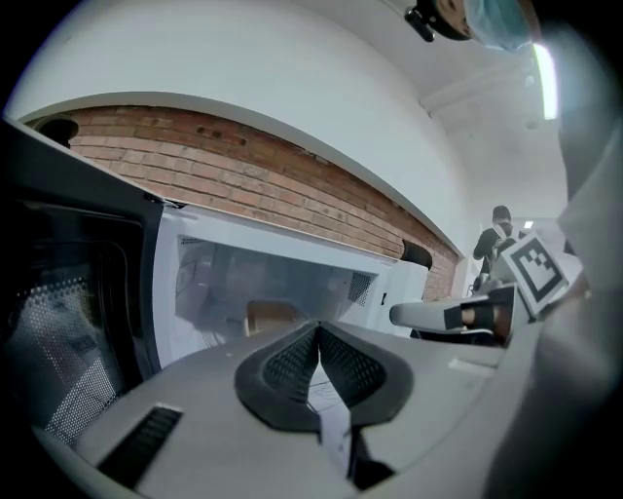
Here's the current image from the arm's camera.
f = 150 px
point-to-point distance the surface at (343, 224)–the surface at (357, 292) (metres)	0.527
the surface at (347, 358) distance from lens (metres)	0.073
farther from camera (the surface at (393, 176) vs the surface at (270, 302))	surface at (393, 176)
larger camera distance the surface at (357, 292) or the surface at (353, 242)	surface at (353, 242)
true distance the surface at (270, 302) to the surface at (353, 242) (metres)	0.603
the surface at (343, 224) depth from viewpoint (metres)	0.747
